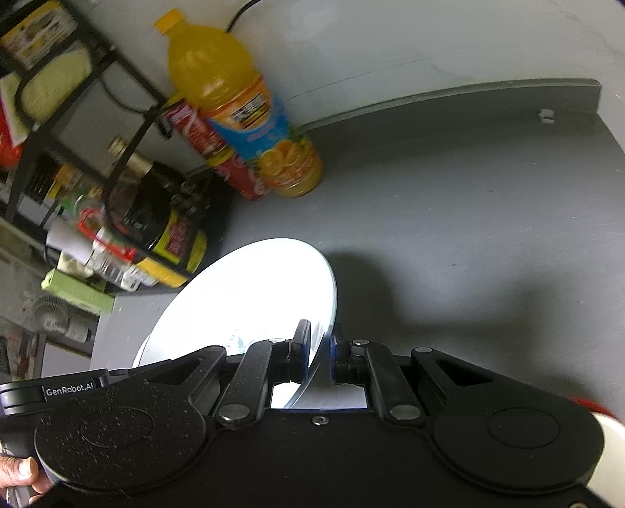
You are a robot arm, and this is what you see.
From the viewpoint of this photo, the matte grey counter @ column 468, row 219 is 26 cm away.
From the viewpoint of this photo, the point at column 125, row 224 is 28 cm away.
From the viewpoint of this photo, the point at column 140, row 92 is 29 cm away.
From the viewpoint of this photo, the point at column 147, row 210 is 30 cm away.
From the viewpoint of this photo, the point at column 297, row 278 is 18 cm away.
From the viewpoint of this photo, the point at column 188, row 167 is 44 cm away.
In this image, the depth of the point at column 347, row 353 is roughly 10 cm.
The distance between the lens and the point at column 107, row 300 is 48 cm.
